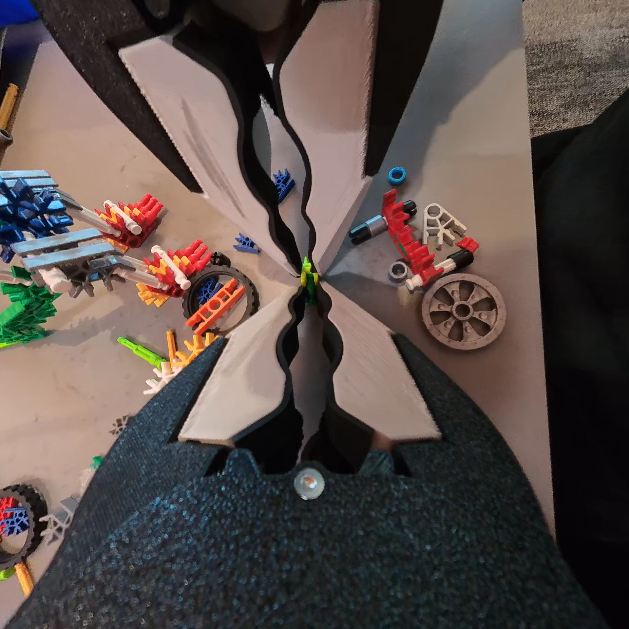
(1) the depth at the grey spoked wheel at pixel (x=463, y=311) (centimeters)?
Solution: 13.5
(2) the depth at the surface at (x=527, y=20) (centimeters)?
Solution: 91.7
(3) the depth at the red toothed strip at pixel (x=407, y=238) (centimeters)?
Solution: 13.8
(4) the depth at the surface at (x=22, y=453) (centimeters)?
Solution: 17.1
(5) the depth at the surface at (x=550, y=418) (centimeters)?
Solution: 12.6
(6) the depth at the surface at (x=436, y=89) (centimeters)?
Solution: 15.9
